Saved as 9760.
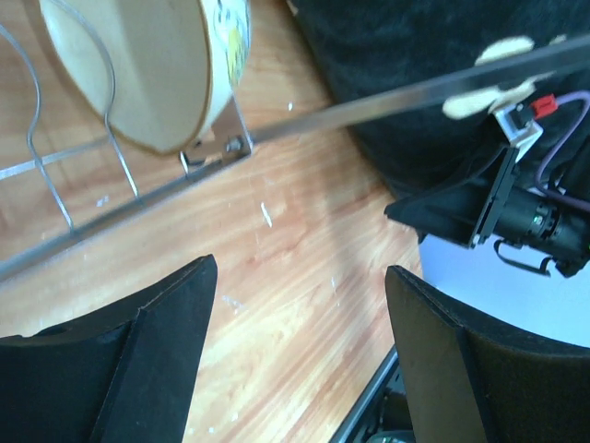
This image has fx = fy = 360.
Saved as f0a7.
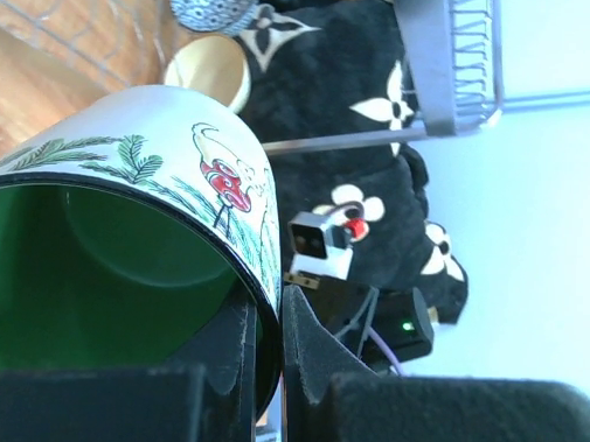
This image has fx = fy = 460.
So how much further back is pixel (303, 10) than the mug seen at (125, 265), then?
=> About 57 centimeters
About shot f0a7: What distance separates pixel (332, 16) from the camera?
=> About 73 centimeters
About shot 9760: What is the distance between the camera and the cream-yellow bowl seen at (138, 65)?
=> About 19 centimeters
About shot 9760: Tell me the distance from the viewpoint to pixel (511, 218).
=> About 36 centimeters
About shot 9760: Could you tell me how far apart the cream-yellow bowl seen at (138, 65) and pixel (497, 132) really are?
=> About 37 centimeters
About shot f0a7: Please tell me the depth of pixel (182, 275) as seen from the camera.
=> About 18 centimeters
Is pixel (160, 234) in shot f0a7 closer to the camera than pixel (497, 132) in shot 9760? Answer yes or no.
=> Yes
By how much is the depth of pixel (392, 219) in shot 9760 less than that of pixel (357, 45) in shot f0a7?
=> 36 centimeters
